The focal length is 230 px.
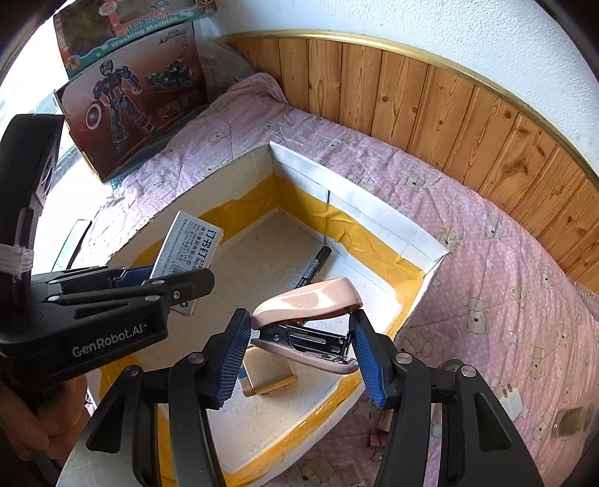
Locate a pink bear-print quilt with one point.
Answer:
(505, 292)

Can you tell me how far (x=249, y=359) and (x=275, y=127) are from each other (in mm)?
485

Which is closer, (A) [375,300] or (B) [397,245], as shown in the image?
(B) [397,245]

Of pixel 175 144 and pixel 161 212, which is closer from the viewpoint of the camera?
pixel 161 212

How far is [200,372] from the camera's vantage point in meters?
0.067

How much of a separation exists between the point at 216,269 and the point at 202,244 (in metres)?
0.149

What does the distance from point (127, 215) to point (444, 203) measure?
60.7cm

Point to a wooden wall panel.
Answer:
(449,97)

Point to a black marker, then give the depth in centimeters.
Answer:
(315,266), 28.1 centimeters

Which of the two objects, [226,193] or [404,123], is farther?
[404,123]

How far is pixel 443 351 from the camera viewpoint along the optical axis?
226 mm

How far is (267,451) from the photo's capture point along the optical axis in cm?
17.4

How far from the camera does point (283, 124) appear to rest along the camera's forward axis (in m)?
0.486

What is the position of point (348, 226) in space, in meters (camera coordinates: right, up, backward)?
(0.053, 0.030, -0.244)

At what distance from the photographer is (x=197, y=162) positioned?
0.428 metres

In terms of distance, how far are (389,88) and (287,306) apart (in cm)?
46.2

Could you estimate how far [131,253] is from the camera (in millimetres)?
186

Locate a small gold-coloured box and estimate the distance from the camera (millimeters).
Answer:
[268, 375], 186 millimeters

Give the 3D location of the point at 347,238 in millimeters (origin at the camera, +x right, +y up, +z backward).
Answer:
(56, 18, -262)

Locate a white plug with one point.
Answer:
[511, 403]

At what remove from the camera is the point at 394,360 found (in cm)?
7.3

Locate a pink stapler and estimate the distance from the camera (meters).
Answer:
(310, 302), 0.108 meters

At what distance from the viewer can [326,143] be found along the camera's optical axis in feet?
1.433
